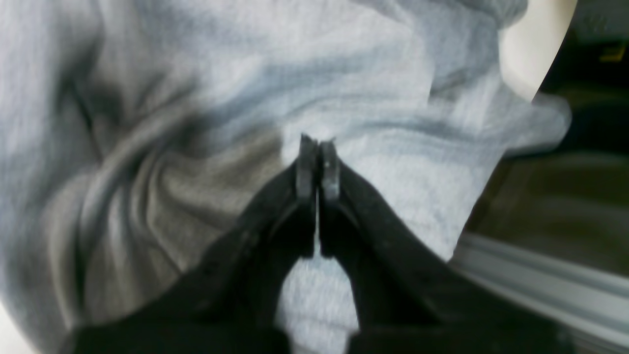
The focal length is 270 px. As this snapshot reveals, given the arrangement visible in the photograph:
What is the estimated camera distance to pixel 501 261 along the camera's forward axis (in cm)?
29.9

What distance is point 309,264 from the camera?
0.182m

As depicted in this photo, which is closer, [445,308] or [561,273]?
[445,308]

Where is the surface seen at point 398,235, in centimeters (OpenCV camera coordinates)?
(2.1, 1.4, 7.0)

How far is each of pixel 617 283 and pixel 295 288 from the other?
28.0 centimetres

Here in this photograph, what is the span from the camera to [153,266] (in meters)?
0.140

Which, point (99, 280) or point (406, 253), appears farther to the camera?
point (99, 280)

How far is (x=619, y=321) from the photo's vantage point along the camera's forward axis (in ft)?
0.696

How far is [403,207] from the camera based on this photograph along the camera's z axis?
0.683 feet

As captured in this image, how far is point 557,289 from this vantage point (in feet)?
0.827

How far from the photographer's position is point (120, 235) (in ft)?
0.455

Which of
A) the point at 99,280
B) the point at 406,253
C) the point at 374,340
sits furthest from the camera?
the point at 99,280

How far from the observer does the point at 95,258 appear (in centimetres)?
13.6

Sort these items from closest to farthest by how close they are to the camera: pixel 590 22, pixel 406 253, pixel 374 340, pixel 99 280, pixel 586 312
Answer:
1. pixel 374 340
2. pixel 406 253
3. pixel 99 280
4. pixel 586 312
5. pixel 590 22

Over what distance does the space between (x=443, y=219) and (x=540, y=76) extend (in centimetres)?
20.4

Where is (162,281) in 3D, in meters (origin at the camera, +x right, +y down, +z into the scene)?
(-0.082, 0.053, 0.140)

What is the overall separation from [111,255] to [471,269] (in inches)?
13.70

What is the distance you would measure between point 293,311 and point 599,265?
29.2cm

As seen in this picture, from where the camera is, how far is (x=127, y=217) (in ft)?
0.462

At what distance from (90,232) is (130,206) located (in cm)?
2.1

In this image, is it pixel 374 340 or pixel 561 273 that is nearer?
pixel 374 340

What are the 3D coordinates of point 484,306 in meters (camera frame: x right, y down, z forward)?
(0.031, 0.024, 0.050)

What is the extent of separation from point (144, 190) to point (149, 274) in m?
0.044
